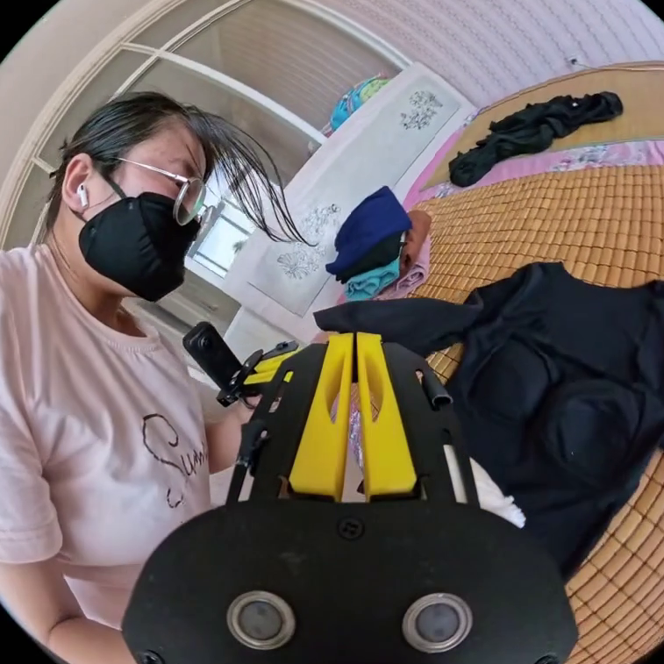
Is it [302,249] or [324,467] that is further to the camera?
[302,249]

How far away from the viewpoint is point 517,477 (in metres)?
0.266

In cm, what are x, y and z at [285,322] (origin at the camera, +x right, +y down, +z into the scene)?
(-26.5, -5.5, 138.7)

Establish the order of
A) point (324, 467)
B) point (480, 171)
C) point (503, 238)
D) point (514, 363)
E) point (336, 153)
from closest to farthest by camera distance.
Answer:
1. point (324, 467)
2. point (514, 363)
3. point (503, 238)
4. point (480, 171)
5. point (336, 153)

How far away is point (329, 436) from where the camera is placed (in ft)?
0.231

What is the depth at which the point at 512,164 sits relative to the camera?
64.3cm

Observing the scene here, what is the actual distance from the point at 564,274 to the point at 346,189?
1.239 m

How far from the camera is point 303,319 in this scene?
4.587 ft

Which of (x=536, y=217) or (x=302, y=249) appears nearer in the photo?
(x=536, y=217)

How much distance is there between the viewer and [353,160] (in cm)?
125.5

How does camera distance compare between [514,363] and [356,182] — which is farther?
[356,182]

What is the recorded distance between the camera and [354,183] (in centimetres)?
128.8

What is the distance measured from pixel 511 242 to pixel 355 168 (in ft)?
3.615

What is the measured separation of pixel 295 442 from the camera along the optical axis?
0.069 meters

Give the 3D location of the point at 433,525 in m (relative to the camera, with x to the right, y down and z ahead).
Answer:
(0.021, 0.042, 0.041)

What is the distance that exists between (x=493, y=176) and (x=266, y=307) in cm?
127.0

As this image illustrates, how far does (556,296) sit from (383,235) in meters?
0.548

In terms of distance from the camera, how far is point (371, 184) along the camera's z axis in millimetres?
1307

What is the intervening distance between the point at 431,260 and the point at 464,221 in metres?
0.193

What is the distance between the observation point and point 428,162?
133.1 cm

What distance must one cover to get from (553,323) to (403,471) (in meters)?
0.484

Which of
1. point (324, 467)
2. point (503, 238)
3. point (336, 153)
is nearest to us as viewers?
point (324, 467)

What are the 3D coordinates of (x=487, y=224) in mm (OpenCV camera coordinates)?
(482, -339, 632)
